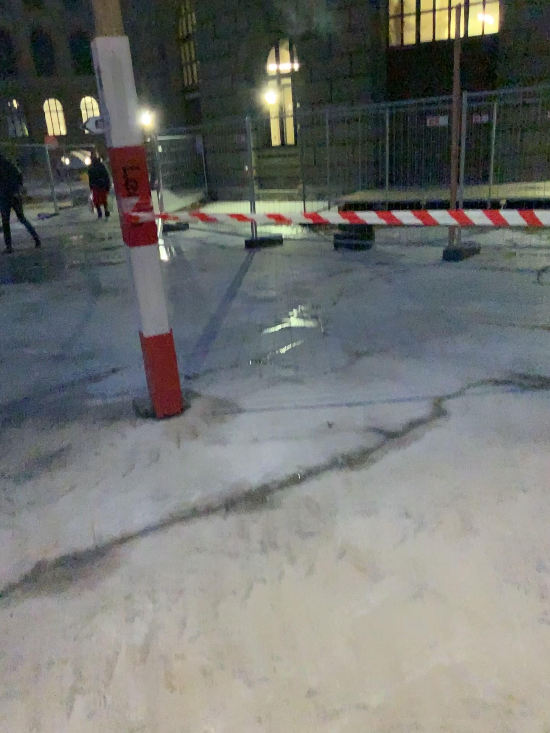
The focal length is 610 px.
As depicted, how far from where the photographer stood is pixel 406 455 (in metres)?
3.05

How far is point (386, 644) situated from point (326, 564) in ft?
1.41

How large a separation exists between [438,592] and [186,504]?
3.73ft

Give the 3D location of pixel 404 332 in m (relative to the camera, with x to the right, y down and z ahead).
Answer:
(1.07, -0.22, 5.00)

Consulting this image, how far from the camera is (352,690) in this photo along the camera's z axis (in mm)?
1740

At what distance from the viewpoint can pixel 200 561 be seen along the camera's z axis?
7.66 feet

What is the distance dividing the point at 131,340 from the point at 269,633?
11.1 feet

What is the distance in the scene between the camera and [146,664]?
6.10ft

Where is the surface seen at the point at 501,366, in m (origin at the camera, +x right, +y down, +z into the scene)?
(1.55, 0.05, 4.16)

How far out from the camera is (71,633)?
6.56ft

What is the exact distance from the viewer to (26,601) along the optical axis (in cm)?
217

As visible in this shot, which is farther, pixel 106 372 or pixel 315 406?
pixel 106 372

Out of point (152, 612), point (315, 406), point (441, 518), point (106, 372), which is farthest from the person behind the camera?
point (106, 372)

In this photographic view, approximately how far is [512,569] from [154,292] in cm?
225

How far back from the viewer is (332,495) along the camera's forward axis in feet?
8.96

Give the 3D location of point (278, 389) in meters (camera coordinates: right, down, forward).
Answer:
(0.03, 0.20, 3.97)

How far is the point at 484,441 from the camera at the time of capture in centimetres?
313

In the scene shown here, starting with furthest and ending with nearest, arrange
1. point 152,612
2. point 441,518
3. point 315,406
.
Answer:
point 315,406 → point 441,518 → point 152,612

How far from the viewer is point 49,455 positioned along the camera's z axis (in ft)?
10.5

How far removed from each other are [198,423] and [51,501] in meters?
0.97

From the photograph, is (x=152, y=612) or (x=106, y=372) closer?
(x=152, y=612)

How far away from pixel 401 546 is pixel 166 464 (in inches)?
50.0
